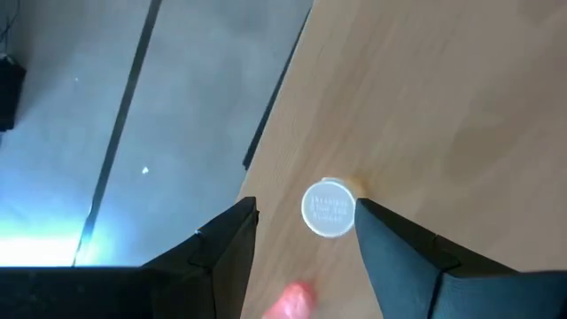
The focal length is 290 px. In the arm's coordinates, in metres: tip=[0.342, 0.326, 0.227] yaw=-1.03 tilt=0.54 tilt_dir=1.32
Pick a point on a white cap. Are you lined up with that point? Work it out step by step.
White cap: pixel (330, 210)
Spot straight below the gripper: (327, 204)
Error right in the image ≈ 0.001 m
Error up in the image ≈ -0.002 m
Image right, in the arm's axes = (cos(yaw), sin(yaw)) = (cos(-1.03), sin(-1.03)) = (0.515, -0.857)
Image up, in the arm's axes = (-sin(yaw), cos(yaw)) = (0.857, 0.515)
Move = error right × image right + error up × image up = 0.001 × (0.515, -0.857) + (-0.002) × (0.857, 0.515) = (-0.001, -0.002) m
New position = tip + move = (0.342, 0.326) + (-0.001, -0.002) = (0.341, 0.324) m
Distance to move = √((-0.001)² + (-0.002)²) = 0.002 m
Lined up (within 0.02 m)? 0.002 < 0.02, so yes
